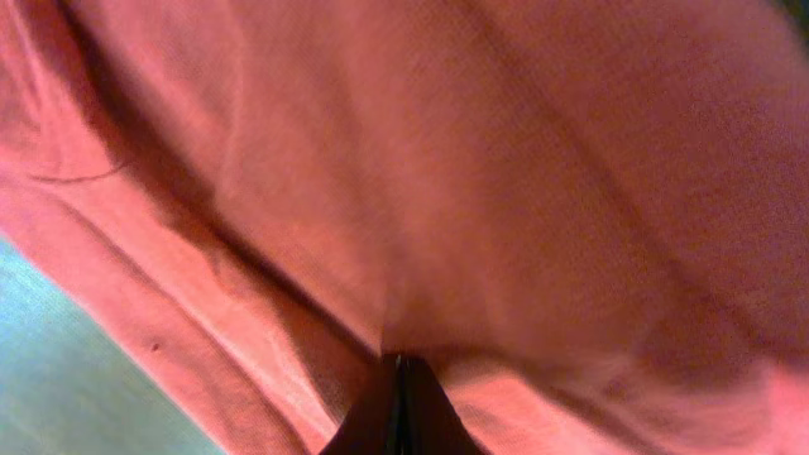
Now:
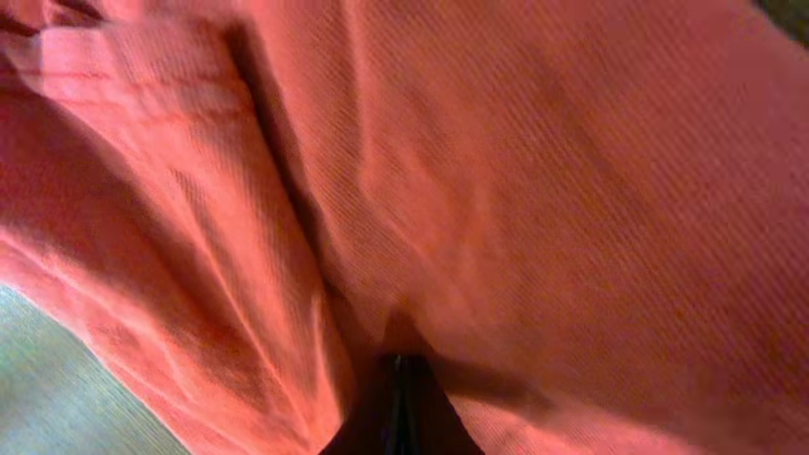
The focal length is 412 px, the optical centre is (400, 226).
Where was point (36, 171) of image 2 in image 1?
out of view
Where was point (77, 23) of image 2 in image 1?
out of view
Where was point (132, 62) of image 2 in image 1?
out of view
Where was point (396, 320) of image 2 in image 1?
moved
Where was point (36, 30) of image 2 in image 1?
out of view
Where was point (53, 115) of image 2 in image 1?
out of view
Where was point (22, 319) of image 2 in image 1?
out of view
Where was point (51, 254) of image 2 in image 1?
out of view
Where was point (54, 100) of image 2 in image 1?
out of view
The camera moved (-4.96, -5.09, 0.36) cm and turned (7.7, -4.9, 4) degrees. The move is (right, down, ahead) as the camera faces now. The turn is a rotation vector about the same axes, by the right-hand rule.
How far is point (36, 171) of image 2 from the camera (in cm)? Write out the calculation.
Match in image 1: out of view, so can't triangulate
Depth by eye ≈ 9.6 cm
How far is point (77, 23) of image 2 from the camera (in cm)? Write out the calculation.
Match in image 1: out of view, so can't triangulate
Depth by eye ≈ 8.4 cm
